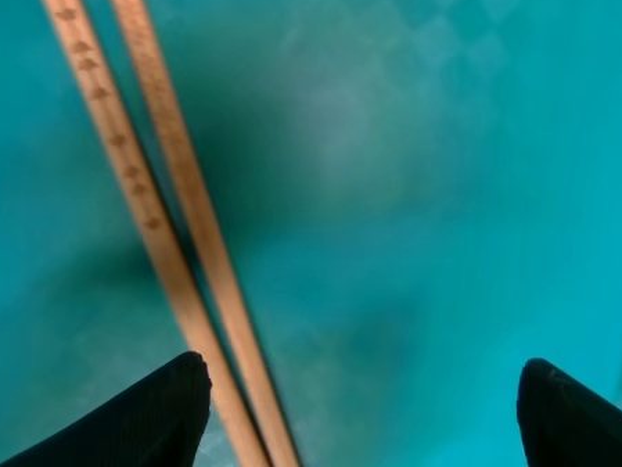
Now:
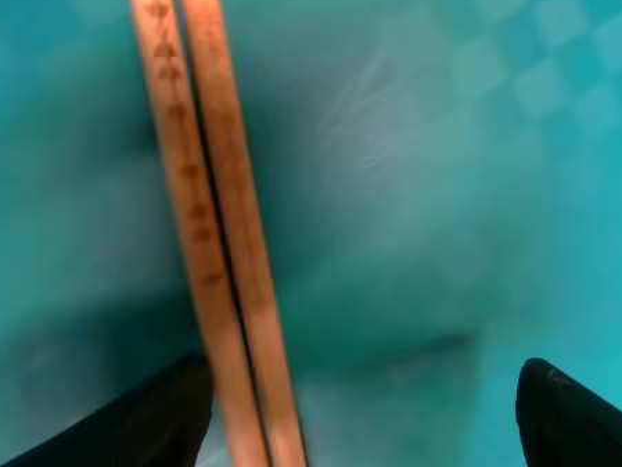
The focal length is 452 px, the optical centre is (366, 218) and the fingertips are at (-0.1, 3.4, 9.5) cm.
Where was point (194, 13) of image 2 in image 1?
[118, 6]
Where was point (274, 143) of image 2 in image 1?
[213, 104]
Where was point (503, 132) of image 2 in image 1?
[410, 77]
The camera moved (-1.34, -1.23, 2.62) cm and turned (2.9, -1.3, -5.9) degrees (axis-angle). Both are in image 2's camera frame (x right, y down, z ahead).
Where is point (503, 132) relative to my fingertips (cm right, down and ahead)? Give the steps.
In image 1: (410, 77)
Lens distortion: small
With the camera's turn undone = (410, 77) rotated by (-2.9, 1.3, 5.9) degrees = (433, 107)
Shift in x = 433 - 503 = -70 px
Pixels from centre = 433 - 366 = 67 px
Depth = (focal length · move right - pixels from centre · move ahead) / shift = (452 · (-1.34) - 67 · 2.62) / (-70) = (-605.68 - 175.54) / (-70) = -781.22 / (-70) = 11.2 cm
Right of the camera = (x - centre x) · depth / focal length = (503 - 366) · 11.2 / 452 = 3.4 cm
Down from the camera = (y - centre y) · depth / focal length = (132 - 218) · 11.2 / 452 = -2.1 cm
Offset = (right, down, depth) - fingertips = (3.4, -2.1, 11.2) - (-0.1, 3.4, 9.5) = (3.5, -5.5, 1.7) cm
If I closed now, would that point be between the fingertips? no
